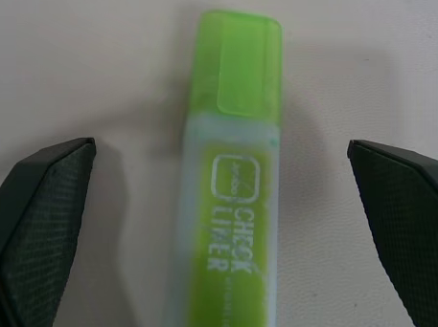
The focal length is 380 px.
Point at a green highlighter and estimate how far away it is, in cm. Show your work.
Location: (228, 207)
Edge pixels: (182, 179), (278, 184)
Apparent size = √((278 - 182)² + (184 - 179)²) = 96 px
Real size ≈ 2.3 cm
Distance = focal length × real size / apparent size = 380 × 2.3 / 96 = 9.1 cm
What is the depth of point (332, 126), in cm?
11.6
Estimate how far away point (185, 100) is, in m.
0.112
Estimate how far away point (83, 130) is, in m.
0.104
